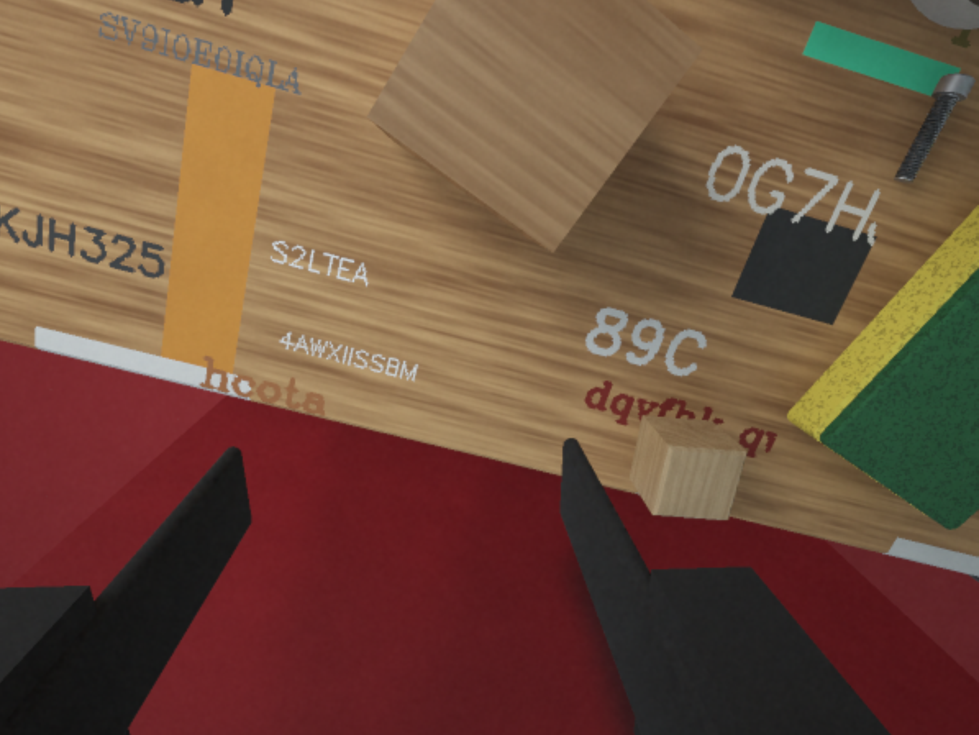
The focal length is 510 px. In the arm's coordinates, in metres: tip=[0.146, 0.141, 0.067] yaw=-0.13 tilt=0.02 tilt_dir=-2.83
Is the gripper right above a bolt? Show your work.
Bolt: at (933, 123)
Going straight down, the gripper lands at: (424, 365)
Gap right in the image ≈ 0.175 m
Gap up in the image ≈ 0.085 m
Image right, in the arm's axes = (cos(yaw), sin(yaw)) = (cos(-0.13), sin(-0.13)) = (0.992, -0.130)
Image up, in the arm's axes = (-sin(yaw), cos(yaw)) = (0.130, 0.992)
Move = gap right * image right + gap up * image up = 0.175 * (0.992, -0.130) + 0.085 * (0.130, 0.992) = (0.185, 0.062) m
Goal = tip + move = (0.146, 0.141) + (0.185, 0.062) = (0.331, 0.203) m
Length of the move = sqrt(0.185^2 + 0.062^2) = 0.195 m
Lined up (within 0.02 m)? 0.195 >= 0.02, so no
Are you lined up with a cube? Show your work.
Cube: at (532, 86)
Going straight down, the gripper lands at: (424, 365)
Gap right in the image ≈ 0.032 m
Gap up in the image ≈ 0.090 m
Image right, in the arm's axes = (cos(yaw), sin(yaw)) = (cos(-0.13), sin(-0.13)) = (0.992, -0.130)
Image up, in the arm's axes = (-sin(yaw), cos(yaw)) = (0.130, 0.992)
Move = gap right * image right + gap up * image up = 0.032 * (0.992, -0.130) + 0.090 * (0.130, 0.992) = (0.043, 0.085) m
Goal = tip + move = (0.146, 0.141) + (0.043, 0.085) = (0.189, 0.226) m
Length of the move = sqrt(0.043^2 + 0.085^2) = 0.095 m
Lined up (within 0.02 m)? 0.095 >= 0.02, so no
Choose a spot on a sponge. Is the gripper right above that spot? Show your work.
Sponge: at (912, 388)
Going straight down, the gripper lands at: (424, 365)
Gap right in the image ≈ 0.173 m
Gap up in the image ≈ -0.003 m
Image right, in the arm's axes = (cos(yaw), sin(yaw)) = (cos(-0.13), sin(-0.13)) = (0.992, -0.130)
Image up, in the arm's axes = (-sin(yaw), cos(yaw)) = (0.130, 0.992)
Move = gap right * image right + gap up * image up = 0.173 * (0.992, -0.130) + (-0.003) * (0.130, 0.992) = (0.171, -0.025) m
Goal = tip + move = (0.146, 0.141) + (0.171, -0.025) = (0.317, 0.116) m
Length of the move = sqrt(0.171^2 + (-0.025)^2) = 0.173 m
Lined up (within 0.02 m)? 0.173 >= 0.02, so no
